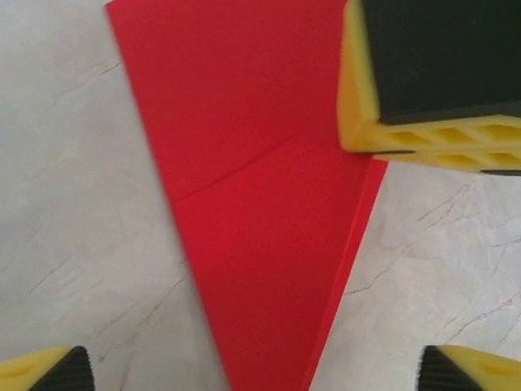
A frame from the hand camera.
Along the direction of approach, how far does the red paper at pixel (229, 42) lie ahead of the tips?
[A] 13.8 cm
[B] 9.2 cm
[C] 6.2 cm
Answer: [A] 13.8 cm
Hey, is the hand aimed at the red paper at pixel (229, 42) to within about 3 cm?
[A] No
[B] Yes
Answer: [A] No
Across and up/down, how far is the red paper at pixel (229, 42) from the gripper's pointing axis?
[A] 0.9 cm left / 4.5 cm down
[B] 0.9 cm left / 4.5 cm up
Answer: [B] 0.9 cm left / 4.5 cm up
